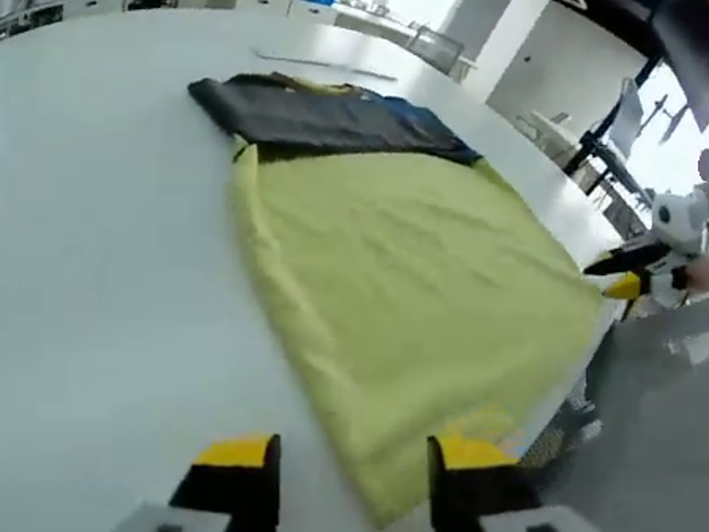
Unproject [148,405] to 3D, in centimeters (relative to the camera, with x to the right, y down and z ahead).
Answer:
(-8.4, 5.5, 10.7)

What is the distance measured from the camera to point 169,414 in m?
0.11

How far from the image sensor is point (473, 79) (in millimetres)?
3728

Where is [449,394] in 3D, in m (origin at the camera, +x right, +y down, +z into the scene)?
(0.052, 0.068, 0.165)

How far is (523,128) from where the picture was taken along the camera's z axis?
2677 millimetres

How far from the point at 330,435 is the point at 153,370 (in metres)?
0.08

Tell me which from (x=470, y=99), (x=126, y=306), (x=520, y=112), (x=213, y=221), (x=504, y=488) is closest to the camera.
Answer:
(x=504, y=488)

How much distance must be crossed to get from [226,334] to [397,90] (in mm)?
553

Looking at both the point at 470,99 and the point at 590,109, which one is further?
the point at 590,109

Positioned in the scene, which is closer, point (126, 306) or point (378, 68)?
point (126, 306)

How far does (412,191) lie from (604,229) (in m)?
0.58

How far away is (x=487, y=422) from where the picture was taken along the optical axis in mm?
161

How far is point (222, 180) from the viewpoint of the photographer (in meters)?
0.21

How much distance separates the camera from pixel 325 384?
0.14 metres

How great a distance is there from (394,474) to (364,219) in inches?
6.55

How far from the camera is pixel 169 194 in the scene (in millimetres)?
186

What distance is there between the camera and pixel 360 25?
247.2cm

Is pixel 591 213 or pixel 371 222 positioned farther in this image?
pixel 591 213

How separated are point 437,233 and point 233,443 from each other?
8.46 inches

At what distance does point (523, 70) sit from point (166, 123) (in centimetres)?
541.4

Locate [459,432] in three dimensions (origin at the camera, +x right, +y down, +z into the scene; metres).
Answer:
(0.055, 0.085, 0.151)

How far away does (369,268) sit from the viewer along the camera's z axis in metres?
0.20

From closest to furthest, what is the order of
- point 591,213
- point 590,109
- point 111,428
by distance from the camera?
point 111,428
point 591,213
point 590,109
